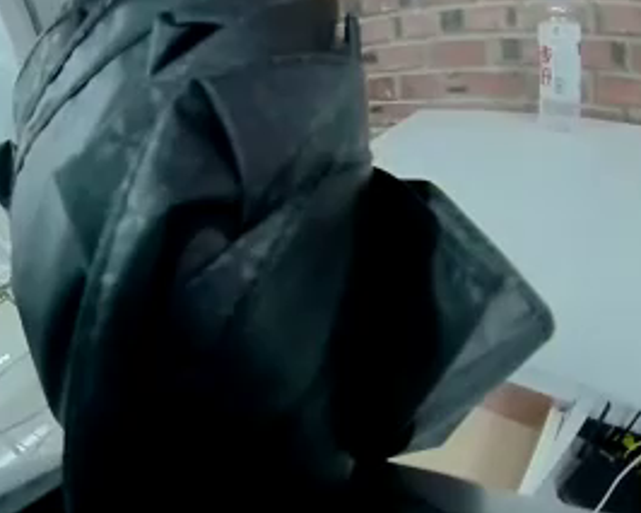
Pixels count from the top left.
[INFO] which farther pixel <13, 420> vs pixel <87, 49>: Pixel <13, 420>.
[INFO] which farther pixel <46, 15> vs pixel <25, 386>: Pixel <25, 386>.
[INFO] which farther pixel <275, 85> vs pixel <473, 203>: Pixel <473, 203>.
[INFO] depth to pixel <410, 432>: 8cm.
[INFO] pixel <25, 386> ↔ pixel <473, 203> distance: 163cm.
